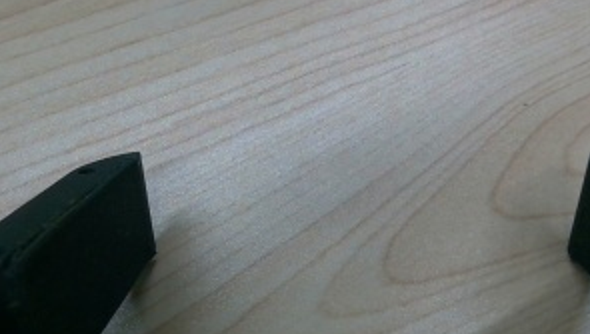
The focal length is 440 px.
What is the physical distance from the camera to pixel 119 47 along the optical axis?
9.8 cm

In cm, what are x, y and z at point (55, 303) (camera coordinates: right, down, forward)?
(-2.8, 1.6, 5.3)

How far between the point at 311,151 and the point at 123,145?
0.04 metres

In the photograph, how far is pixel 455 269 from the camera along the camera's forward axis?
0.07m

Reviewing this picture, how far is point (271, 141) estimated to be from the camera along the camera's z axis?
3.40 inches

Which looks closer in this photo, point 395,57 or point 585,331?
point 585,331

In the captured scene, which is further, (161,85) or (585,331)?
(161,85)

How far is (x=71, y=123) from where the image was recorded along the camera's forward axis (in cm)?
9.0

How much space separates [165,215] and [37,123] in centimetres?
3.4

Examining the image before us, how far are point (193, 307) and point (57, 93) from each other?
0.05 metres

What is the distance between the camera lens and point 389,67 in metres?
0.09

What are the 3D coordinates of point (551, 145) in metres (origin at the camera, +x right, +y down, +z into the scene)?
(0.051, -0.004, 0.082)

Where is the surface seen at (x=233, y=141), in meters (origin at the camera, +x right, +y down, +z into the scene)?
(-0.012, -0.005, 0.087)

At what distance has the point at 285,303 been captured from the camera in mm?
73

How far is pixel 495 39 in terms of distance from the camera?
3.71 inches

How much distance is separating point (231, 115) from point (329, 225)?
3.0 centimetres

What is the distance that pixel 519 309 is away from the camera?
2.77 inches

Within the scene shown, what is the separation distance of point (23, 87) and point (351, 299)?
8.0 cm

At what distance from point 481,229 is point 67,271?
65mm

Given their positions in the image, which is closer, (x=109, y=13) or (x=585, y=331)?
(x=585, y=331)

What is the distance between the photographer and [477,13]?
98mm
